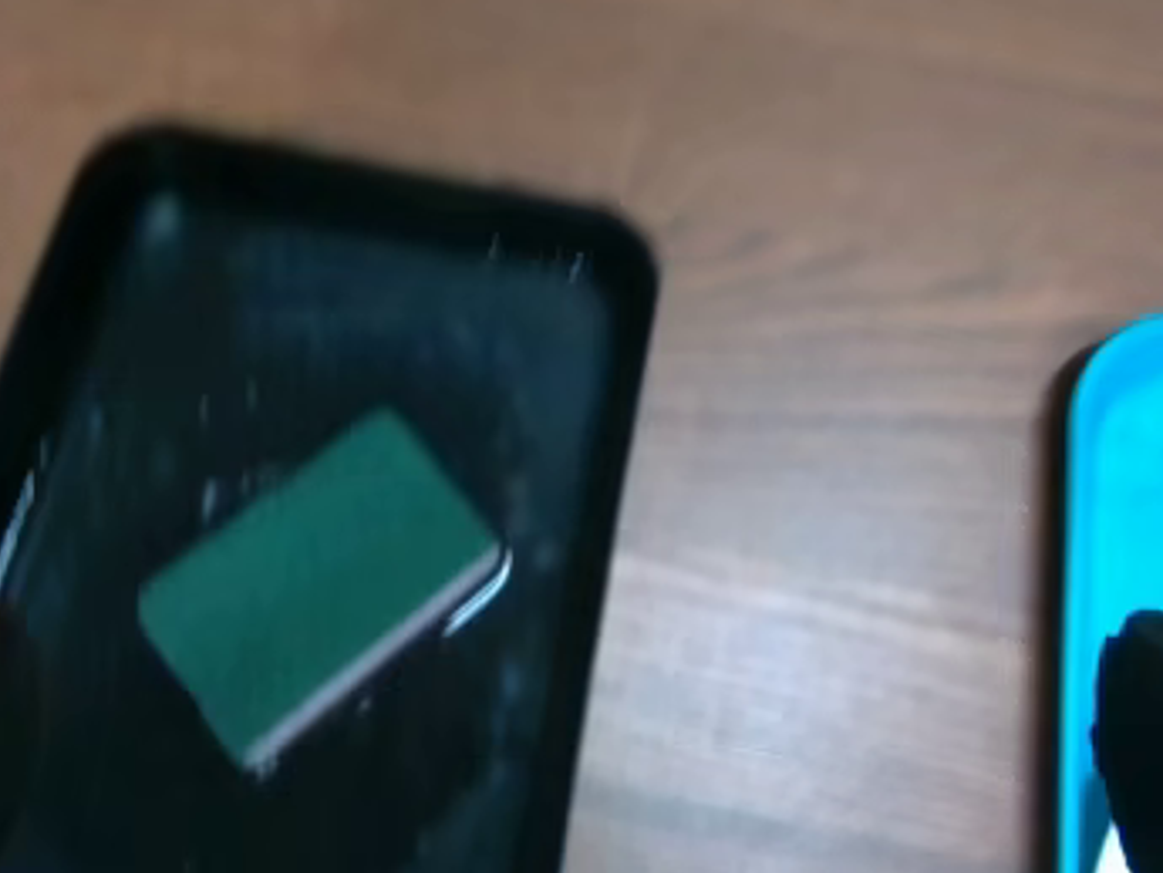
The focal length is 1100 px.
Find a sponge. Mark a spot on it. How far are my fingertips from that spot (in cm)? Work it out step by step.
Where the fingertips would meet: pixel (558, 663), depth ≈ 9.5 cm
Sponge: pixel (284, 608), depth ≈ 29.9 cm
Ahead = object depth - fingertip depth = 29.9 - 9.5 = 20.4 cm
Right of the fingertips ≈ -7.7 cm
Down from the fingertips ≈ 5.7 cm
Distance = sqrt(ahead^2 + right^2 + down^2) = sqrt(20.4^2 + (-7.7)^2 + 5.7^2) = 22.5 cm
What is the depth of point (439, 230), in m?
0.36
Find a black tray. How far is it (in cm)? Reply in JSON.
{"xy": [278, 291], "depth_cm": 36.5}
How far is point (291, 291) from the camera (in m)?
0.36
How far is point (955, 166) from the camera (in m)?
0.41
